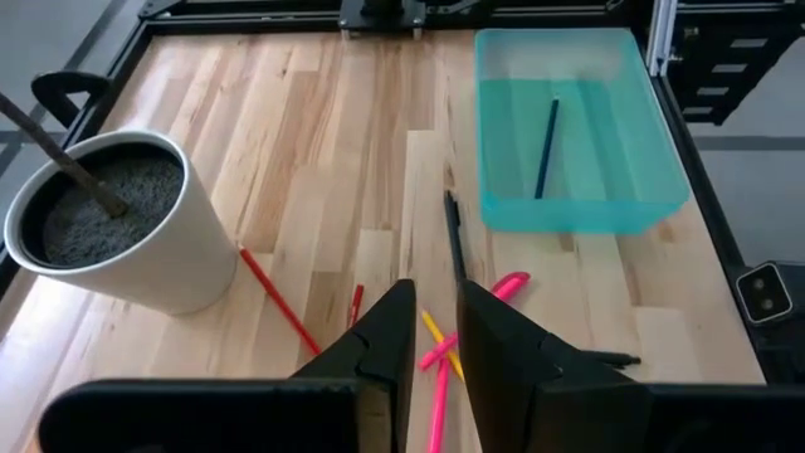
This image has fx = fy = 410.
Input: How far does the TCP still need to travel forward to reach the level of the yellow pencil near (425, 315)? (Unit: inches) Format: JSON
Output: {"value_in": 9.3}
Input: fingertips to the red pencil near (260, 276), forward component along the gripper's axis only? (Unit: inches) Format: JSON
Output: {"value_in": 10.7}
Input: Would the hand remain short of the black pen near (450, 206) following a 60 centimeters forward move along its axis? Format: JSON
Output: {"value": false}
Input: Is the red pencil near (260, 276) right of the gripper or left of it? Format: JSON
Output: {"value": "left"}
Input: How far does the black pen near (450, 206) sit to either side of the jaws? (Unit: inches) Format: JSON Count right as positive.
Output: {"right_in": 1.5}
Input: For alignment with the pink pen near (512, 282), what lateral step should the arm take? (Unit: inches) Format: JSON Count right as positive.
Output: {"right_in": 3.5}
